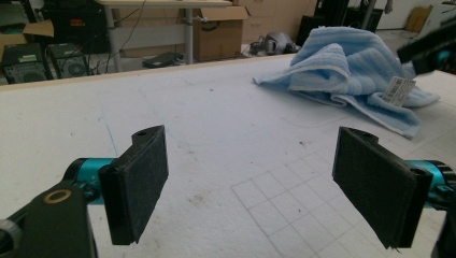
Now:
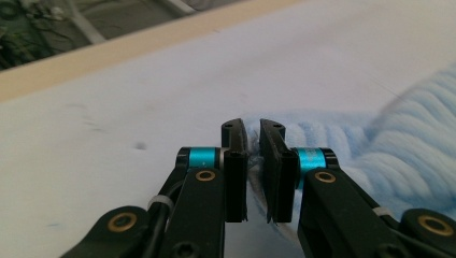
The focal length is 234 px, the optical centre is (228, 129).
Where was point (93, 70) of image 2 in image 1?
[183, 69]
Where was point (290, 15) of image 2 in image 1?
[283, 61]
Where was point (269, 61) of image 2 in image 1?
[270, 74]
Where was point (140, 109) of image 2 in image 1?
[208, 81]
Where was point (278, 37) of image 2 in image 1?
[275, 67]
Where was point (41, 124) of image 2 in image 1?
[165, 81]
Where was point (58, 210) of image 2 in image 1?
[180, 101]
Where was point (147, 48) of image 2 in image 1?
[208, 65]
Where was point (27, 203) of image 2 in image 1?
[167, 98]
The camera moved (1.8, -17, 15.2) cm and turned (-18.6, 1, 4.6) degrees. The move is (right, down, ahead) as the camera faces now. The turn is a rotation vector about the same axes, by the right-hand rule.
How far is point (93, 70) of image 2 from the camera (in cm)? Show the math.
Same point in image 1: (183, 69)
Lens distortion: small
With the camera's turn undone = (183, 69) rotated by (18.6, -1, -4.6) degrees = (163, -18)
Parallax in y = -18 - 70 = -88 px
Pixels from centre = -18 - 129 = -147 px
Depth = (focal length * move down - pixels from centre * move ahead) / parallax = (234 * (-17) - (-147) * 15.2) / (-88) = (-3978 - (-2234.4)) / (-88) = -1743.6 / (-88) = 19.8 cm
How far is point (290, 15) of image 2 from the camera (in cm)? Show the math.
Same point in image 1: (283, 61)
Lens distortion: small
With the camera's turn undone = (283, 61) rotated by (18.6, -1, -4.6) degrees = (278, -38)
Parallax in y = -38 - 15 = -53 px
Pixels from centre = -38 - 129 = -167 px
Depth = (focal length * move down - pixels from centre * move ahead) / parallax = (234 * (-17) - (-167) * 15.2) / (-53) = (-3978 - (-2538.4)) / (-53) = -1439.6 / (-53) = 27.2 cm
